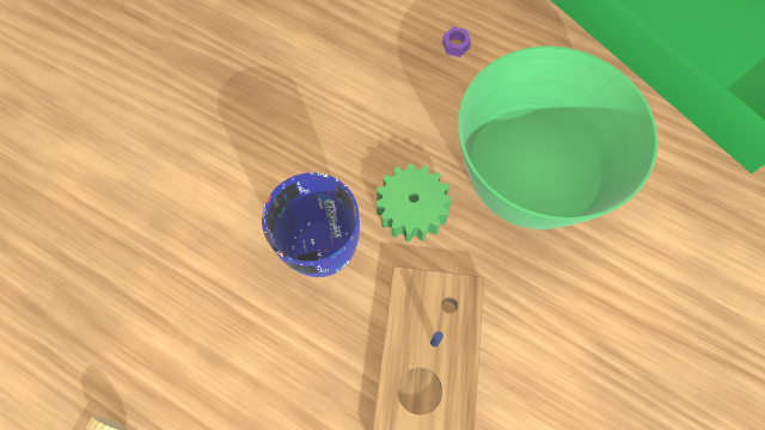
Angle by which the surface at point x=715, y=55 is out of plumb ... 90 deg
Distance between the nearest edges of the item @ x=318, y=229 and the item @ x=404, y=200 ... 0.7 inches
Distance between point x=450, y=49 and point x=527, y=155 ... 3.4 inches
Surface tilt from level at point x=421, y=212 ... 0 deg
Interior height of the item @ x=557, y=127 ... 1.8 inches
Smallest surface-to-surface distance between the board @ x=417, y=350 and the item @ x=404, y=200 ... 0.7 inches
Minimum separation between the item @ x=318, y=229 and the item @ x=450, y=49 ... 5.3 inches
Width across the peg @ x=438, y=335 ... 0.2 inches
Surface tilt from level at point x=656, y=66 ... 90 deg
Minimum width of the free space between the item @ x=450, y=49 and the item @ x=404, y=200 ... 3.5 inches
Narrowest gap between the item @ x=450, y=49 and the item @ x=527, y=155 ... 1.8 inches
